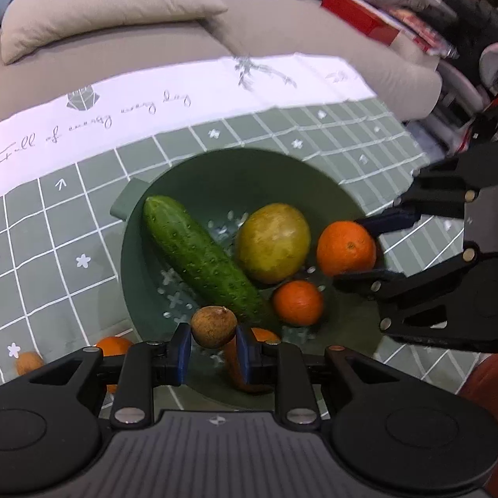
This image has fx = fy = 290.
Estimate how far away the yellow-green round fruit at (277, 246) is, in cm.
23.1
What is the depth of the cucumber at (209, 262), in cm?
20.9
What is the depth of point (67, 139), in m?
0.302
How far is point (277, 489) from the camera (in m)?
0.039
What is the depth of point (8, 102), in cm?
31.7
